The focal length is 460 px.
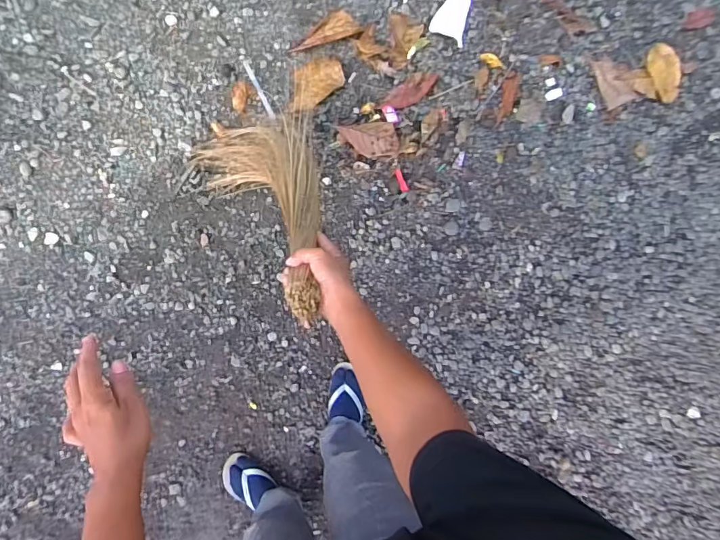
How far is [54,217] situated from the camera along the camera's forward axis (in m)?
1.193

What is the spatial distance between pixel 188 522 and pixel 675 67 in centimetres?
186.2

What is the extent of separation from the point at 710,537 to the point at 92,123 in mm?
2104

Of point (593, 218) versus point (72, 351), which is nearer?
point (72, 351)

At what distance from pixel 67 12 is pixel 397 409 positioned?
1.369 m

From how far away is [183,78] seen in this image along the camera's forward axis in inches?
48.52

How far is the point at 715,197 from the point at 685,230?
0.495ft

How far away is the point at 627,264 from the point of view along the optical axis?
4.426 ft

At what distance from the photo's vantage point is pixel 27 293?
1.185 metres

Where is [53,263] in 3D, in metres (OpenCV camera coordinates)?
(-0.793, -0.017, 1.190)

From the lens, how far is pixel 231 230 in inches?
48.52

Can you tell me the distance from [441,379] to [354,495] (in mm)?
635

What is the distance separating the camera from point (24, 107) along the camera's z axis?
1191 mm

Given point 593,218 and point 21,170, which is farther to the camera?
point 593,218

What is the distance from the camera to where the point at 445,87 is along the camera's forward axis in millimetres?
1285

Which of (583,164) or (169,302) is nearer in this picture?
(169,302)

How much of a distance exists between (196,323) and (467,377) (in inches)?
29.51

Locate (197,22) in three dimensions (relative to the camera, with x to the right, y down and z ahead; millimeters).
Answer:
(-438, -665, 1236)

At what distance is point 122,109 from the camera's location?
120.8 centimetres

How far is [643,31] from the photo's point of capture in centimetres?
137.1

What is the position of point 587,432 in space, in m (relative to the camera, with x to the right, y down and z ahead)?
(0.655, 0.468, 1.321)
